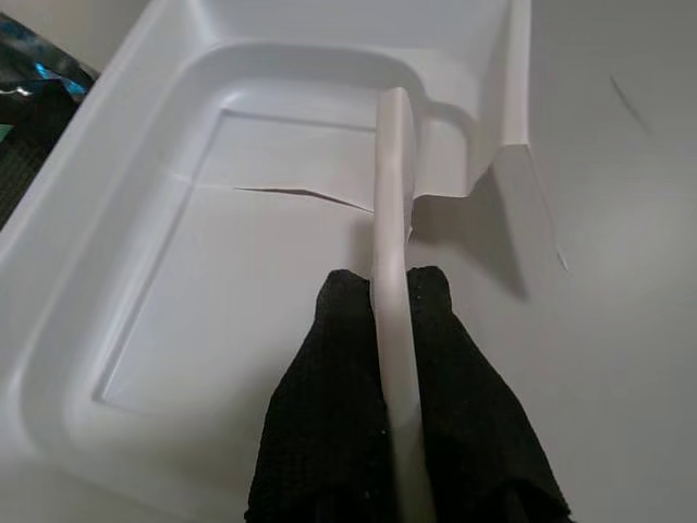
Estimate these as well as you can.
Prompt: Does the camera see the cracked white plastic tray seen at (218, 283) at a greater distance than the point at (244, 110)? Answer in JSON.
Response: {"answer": false}

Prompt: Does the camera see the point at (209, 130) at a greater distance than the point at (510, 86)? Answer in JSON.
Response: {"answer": true}

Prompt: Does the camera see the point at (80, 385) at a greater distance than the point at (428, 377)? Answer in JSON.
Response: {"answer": true}

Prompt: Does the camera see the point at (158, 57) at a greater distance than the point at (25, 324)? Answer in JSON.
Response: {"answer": true}

